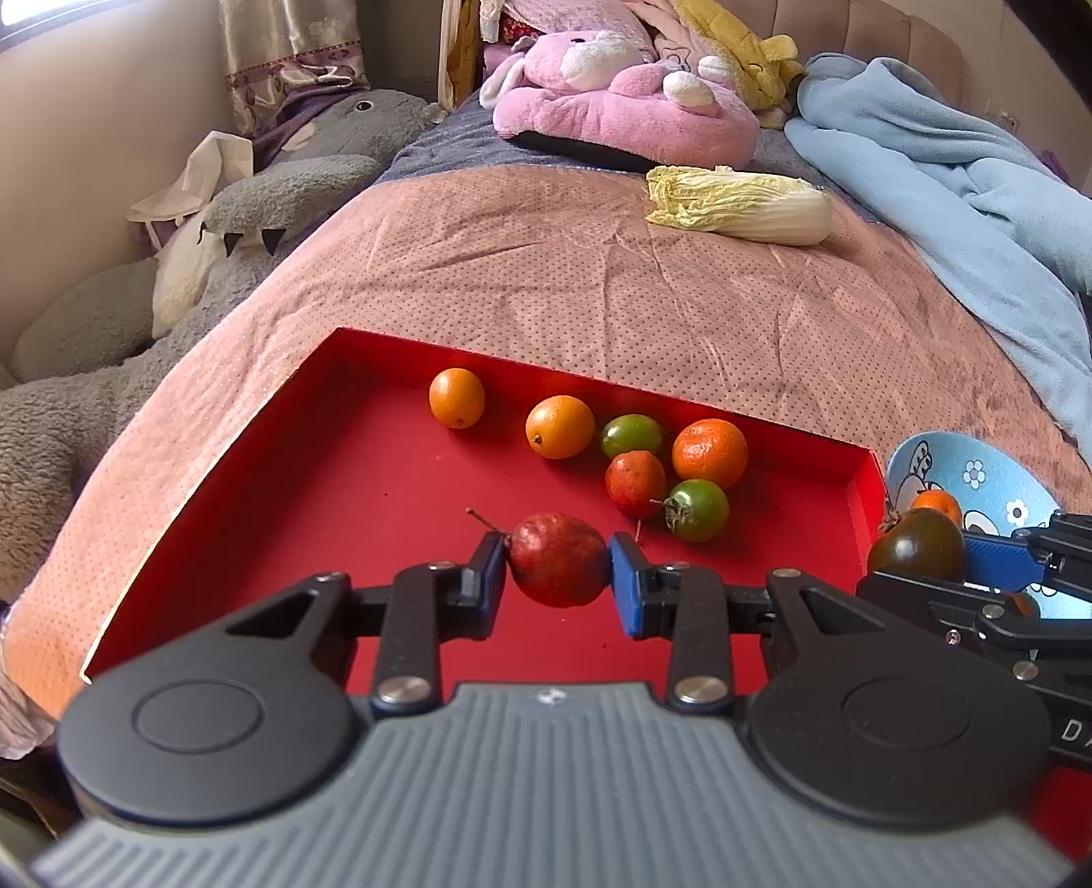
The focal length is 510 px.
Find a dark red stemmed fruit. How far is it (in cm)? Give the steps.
Pixel: (557, 561)
Edges: (557, 513), (560, 608)
Size in pixels = √((560 - 557)² + (608 - 513)²) = 95 px
Actual size ≈ 2.7 cm
Depth = focal length · actual size / size in pixels = 510 · 2.7 / 95 = 14.5 cm
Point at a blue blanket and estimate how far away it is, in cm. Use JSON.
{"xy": [955, 178], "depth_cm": 57.5}
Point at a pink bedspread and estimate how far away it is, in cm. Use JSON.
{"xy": [546, 274], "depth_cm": 40.6}
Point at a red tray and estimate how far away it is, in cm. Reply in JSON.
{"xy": [286, 492], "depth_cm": 22.8}
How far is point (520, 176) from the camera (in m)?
0.529
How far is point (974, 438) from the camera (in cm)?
30.6
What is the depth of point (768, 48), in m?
0.901
